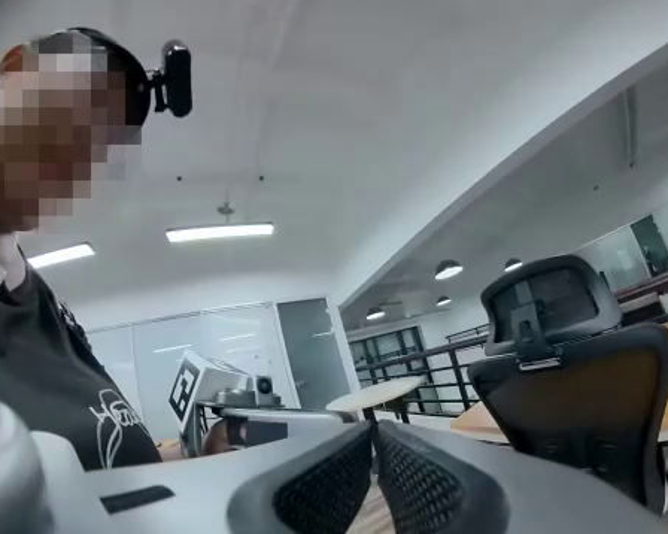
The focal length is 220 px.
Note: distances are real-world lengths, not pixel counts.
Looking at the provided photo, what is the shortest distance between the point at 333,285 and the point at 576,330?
4.011 m

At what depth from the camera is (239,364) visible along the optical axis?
3171mm

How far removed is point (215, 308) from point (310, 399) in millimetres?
2089

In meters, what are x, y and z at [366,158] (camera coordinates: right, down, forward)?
(0.395, -1.489, 2.999)

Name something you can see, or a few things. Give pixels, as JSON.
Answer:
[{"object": "chair", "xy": [582, 388]}]

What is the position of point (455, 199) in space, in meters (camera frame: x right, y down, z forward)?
(1.080, -0.661, 1.869)

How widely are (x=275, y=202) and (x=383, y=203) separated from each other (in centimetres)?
162.7

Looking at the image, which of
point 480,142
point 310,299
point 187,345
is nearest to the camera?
point 480,142

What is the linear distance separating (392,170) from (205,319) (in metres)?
3.479

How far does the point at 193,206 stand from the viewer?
3156mm

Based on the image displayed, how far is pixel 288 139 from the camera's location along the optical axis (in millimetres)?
2677

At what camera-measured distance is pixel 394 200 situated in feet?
9.176

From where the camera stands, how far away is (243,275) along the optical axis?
386.8 cm

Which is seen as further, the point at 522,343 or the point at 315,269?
the point at 315,269

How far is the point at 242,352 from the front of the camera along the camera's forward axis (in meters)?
3.266

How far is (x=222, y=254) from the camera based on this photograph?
3.820 meters

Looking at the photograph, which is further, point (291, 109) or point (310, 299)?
point (310, 299)

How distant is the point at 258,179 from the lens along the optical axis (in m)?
3.089
